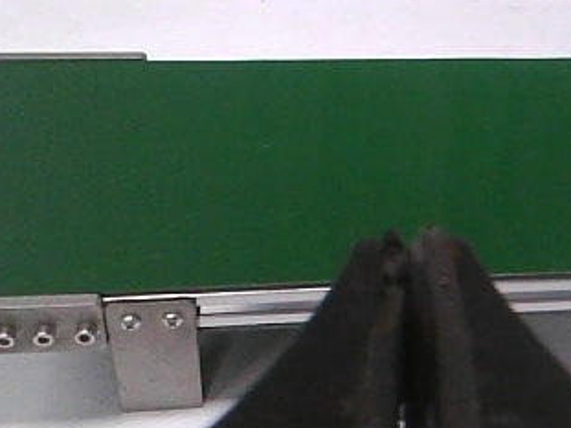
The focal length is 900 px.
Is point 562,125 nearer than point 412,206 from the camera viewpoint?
No

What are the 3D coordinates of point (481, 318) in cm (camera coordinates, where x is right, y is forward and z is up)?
(2.0, 9.4, -1.1)

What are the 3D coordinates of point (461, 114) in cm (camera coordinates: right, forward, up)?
(8.6, 43.3, 4.8)

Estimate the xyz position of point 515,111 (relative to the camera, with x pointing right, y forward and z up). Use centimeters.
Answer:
(11.3, 43.4, 5.0)

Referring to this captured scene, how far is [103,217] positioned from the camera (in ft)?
1.272

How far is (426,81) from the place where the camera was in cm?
45.2

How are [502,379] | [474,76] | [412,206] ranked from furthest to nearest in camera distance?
[474,76], [412,206], [502,379]

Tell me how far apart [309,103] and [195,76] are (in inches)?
2.38

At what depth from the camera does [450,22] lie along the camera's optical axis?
610 millimetres

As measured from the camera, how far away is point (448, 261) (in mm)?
108

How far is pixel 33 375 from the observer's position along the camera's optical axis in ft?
1.372

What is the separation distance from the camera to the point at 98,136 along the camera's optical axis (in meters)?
0.424

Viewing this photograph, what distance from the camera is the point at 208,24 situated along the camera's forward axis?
1.992 feet

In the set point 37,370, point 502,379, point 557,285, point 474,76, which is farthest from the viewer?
point 474,76

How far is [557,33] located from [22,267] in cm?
39.6

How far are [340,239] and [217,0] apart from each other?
30.6cm

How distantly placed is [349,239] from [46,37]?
0.308m

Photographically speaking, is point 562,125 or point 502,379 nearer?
point 502,379

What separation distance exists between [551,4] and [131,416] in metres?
0.412

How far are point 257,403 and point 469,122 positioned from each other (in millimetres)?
364

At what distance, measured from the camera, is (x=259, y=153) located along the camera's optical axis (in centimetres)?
41.6

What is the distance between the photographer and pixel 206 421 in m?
0.400

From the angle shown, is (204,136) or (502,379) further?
(204,136)
